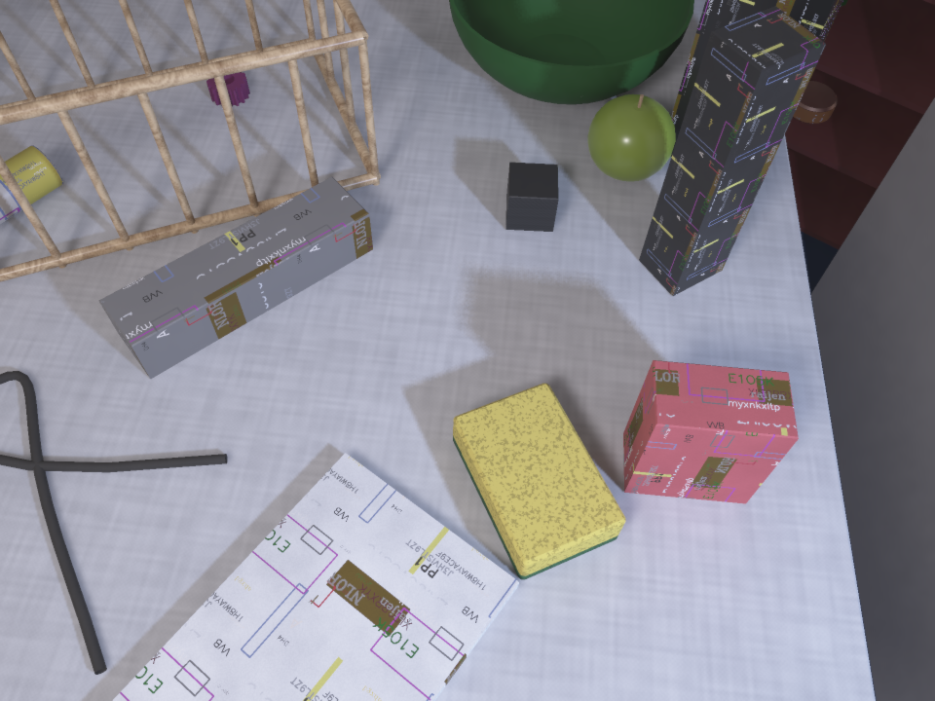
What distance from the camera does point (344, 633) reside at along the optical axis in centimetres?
42.2

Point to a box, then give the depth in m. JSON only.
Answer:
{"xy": [728, 143], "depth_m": 0.446}

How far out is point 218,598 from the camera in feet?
1.410

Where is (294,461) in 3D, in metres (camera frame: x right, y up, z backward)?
(-0.104, -0.067, -0.485)

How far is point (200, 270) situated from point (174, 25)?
32.0 centimetres

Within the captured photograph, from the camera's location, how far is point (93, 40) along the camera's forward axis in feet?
2.290

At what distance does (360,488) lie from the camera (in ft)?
1.530

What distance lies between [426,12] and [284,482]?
46.8 centimetres

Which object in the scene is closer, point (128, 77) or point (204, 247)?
point (204, 247)

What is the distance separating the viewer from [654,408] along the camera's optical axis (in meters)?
0.415

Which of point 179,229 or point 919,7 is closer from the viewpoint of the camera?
point 179,229

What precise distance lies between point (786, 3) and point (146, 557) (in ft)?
1.659

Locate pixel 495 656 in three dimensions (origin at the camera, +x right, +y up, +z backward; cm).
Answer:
(1.5, -16.2, -42.6)

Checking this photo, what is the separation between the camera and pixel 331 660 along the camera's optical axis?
0.414 m

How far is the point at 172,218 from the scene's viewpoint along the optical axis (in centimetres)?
58.8

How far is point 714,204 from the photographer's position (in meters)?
0.487

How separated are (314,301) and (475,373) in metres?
0.124
